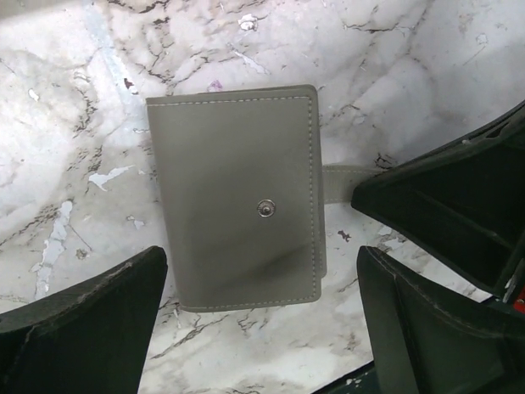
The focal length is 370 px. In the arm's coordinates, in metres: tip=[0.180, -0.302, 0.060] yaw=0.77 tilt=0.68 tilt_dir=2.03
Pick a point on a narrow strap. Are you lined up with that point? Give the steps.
Narrow strap: at (337, 182)
Going straight down, the gripper lands at: (251, 234)
Offset right in the picture ≈ 0.052 m
Offset up in the picture ≈ 0.021 m
Picture right, in the arm's axes = (cos(yaw), sin(yaw)) = (cos(0.77), sin(0.77)) = (0.718, 0.696)
Picture up, in the arm's axes = (-sin(yaw), cos(yaw)) = (-0.696, 0.718)
Move = offset right × picture right + offset up × picture up = 0.052 × (0.718, 0.696) + 0.021 × (-0.696, 0.718) = (0.023, 0.051) m
Target = tip + move = (0.180, -0.302) + (0.023, 0.051) = (0.203, -0.251) m
Length of the move = √(0.023² + 0.051²) = 0.056 m
Lined up (within 0.02 m)? 0.056 ≥ 0.02, so no
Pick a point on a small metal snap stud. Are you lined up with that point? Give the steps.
Small metal snap stud: at (264, 207)
Going straight down, the gripper lands at: (251, 234)
Offset right in the picture ≈ 0.006 m
Offset up in the picture ≈ 0.014 m
Picture right, in the arm's axes = (cos(yaw), sin(yaw)) = (cos(0.77), sin(0.77)) = (0.718, 0.696)
Picture up, in the arm's axes = (-sin(yaw), cos(yaw)) = (-0.696, 0.718)
Move = offset right × picture right + offset up × picture up = 0.006 × (0.718, 0.696) + 0.014 × (-0.696, 0.718) = (-0.005, 0.014) m
Target = tip + move = (0.180, -0.302) + (-0.005, 0.014) = (0.175, -0.288) m
Length of the move = √((-0.005)² + 0.014²) = 0.015 m
Lined up (within 0.02 m)? 0.015 < 0.02, so yes
